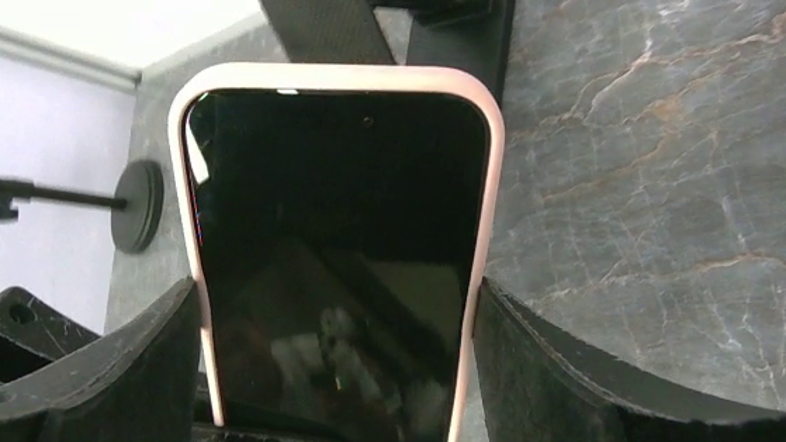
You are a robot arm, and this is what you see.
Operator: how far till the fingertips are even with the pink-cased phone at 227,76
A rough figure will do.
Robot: about 20 millimetres
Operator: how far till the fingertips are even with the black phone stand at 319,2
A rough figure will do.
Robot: about 152 millimetres
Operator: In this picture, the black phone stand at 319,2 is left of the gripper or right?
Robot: left
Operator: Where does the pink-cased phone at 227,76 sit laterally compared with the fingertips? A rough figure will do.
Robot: left by 25 millimetres
